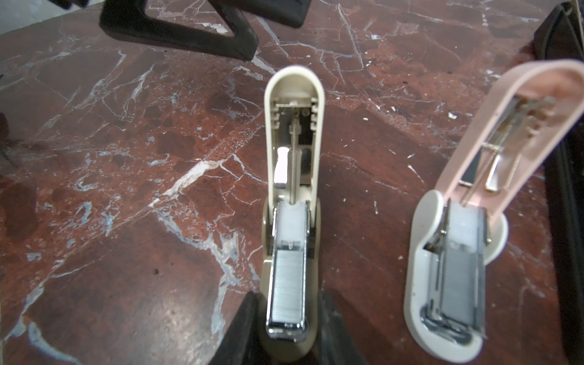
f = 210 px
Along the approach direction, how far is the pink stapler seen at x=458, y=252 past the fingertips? 0.5 centimeters
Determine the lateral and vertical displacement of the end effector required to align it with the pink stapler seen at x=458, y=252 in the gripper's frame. right 7.7 centimeters; up 2.2 centimeters
